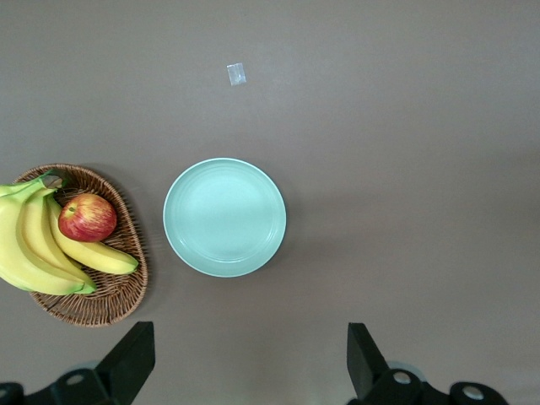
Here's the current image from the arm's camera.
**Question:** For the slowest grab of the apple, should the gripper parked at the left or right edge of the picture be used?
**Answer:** Right.

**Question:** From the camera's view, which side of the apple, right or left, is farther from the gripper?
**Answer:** Left.

